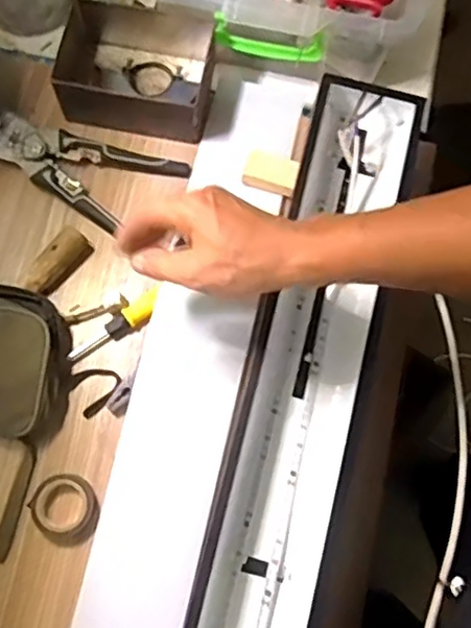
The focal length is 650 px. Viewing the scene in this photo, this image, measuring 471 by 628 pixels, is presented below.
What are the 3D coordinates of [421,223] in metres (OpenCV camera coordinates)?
(0.113, -0.055, 0.401)

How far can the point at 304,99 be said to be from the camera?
723 millimetres

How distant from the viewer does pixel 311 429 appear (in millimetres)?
584

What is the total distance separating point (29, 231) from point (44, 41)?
0.806ft

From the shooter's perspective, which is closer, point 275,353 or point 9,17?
point 275,353

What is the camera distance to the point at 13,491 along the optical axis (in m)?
0.586

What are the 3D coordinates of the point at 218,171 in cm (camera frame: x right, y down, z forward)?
(-1.7, -14.5, 66.3)

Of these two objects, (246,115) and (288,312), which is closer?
(288,312)

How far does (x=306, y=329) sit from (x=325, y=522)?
170mm

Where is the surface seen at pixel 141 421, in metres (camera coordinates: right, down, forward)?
(-0.088, 0.101, 0.603)

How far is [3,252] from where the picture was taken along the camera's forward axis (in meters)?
0.642

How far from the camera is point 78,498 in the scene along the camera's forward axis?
0.581 meters

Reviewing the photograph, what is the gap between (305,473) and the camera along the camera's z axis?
1.883ft

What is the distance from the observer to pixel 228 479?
22.16 inches

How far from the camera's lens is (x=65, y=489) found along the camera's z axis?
0.579 meters

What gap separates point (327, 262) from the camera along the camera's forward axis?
0.426 metres

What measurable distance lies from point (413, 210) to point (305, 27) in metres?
0.302

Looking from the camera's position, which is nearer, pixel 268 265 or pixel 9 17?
pixel 268 265

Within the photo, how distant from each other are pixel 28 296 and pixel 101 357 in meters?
0.089

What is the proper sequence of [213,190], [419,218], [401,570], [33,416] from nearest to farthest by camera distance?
[419,218] < [213,190] < [33,416] < [401,570]

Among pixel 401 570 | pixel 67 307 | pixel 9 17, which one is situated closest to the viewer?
pixel 67 307

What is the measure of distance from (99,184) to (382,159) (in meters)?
0.286

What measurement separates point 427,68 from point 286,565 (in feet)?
1.773
